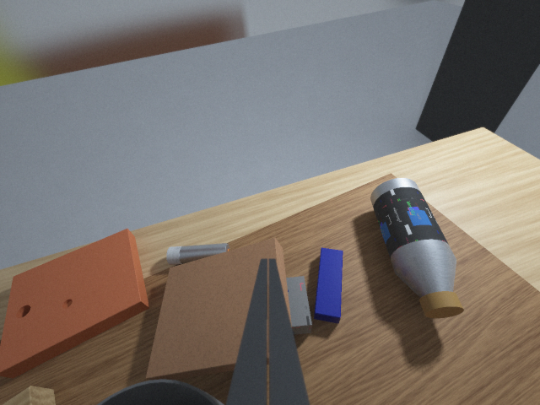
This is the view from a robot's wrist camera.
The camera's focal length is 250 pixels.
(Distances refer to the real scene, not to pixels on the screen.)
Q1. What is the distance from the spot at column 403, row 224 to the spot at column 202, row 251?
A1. 8.6 inches

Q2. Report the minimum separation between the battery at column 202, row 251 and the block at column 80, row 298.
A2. 1.3 inches

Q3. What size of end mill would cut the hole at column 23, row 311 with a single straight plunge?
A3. 0.5 inches

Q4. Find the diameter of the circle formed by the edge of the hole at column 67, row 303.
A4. 0.4 inches

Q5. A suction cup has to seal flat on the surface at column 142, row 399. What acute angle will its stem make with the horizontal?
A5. 3 deg

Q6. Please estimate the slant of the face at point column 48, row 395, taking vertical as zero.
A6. 0 deg

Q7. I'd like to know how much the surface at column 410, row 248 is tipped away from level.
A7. 39 deg

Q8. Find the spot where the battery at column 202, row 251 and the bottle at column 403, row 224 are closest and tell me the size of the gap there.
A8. 6.9 inches

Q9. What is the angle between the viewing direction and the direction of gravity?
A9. 42 deg

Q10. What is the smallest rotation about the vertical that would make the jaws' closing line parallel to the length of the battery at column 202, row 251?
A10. 1 deg

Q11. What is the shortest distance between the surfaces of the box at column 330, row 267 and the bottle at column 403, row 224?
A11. 1.8 inches

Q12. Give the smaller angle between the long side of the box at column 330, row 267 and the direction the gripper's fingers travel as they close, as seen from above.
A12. 77 deg

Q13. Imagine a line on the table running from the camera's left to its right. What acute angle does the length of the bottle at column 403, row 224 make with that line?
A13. 89 deg

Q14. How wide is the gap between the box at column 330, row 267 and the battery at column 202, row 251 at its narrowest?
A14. 4.1 inches

